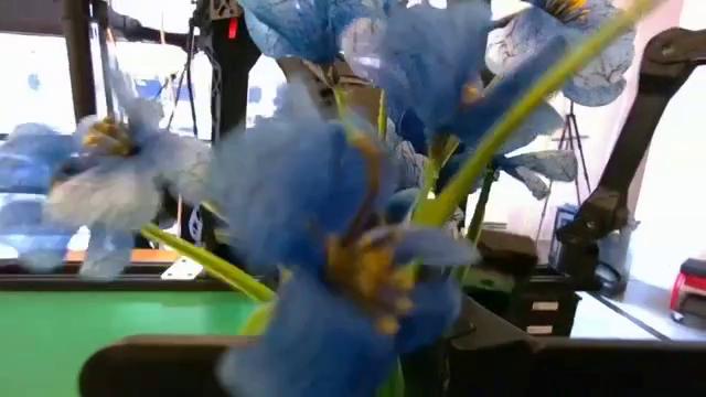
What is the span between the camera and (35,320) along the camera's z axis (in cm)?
45.7

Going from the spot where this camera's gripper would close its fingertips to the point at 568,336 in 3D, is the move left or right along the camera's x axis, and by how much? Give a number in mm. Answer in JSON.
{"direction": "right", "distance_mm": 372}

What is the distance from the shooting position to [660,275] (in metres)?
2.791

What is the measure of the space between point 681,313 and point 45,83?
4.871 metres

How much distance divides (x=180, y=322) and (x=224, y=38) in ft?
1.218

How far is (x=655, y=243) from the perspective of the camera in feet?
9.119

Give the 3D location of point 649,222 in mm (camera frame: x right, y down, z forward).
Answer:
(2320, 163, 2794)

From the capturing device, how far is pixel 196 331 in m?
0.454

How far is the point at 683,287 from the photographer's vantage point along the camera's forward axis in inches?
110.54

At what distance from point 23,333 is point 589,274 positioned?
854mm

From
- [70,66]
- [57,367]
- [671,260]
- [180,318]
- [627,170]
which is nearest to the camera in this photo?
[57,367]

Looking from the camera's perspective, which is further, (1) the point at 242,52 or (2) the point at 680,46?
(2) the point at 680,46

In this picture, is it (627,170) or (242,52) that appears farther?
(627,170)

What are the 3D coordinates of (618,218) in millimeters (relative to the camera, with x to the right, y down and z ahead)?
(438, 29, 590)

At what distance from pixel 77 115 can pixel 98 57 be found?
0.479ft

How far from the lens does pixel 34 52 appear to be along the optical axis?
2.466 meters

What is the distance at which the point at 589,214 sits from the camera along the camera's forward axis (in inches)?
24.01

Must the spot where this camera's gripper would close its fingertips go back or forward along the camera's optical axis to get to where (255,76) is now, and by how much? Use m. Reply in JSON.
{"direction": "forward", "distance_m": 0.366}

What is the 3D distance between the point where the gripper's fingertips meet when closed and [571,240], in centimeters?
65.3

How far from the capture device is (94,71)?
84.2cm

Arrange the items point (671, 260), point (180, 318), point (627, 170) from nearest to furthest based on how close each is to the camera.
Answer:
point (180, 318), point (627, 170), point (671, 260)

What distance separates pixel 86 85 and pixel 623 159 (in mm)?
1134

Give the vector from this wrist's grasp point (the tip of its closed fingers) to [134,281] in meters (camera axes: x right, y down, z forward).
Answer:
(-0.354, 0.105, 0.439)

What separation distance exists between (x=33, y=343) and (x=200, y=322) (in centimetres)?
17.9

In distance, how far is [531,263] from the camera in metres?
0.194

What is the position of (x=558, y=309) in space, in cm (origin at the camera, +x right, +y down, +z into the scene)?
(35.9, 19.1, 62.8)

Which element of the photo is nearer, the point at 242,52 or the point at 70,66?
the point at 242,52
